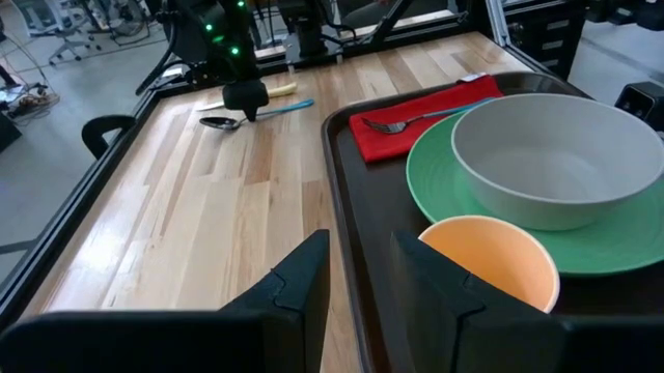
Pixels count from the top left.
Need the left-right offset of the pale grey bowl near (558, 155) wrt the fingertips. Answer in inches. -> 9.5 in to the right
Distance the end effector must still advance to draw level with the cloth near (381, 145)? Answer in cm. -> 36.3 cm
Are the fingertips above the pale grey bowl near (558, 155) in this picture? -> no
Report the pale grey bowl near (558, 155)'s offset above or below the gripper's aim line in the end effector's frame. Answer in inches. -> 1.4 in down
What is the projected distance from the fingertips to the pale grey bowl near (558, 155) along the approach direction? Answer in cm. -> 26.7 cm
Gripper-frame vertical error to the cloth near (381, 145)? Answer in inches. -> 1.9 in down
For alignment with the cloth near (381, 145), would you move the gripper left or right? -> right
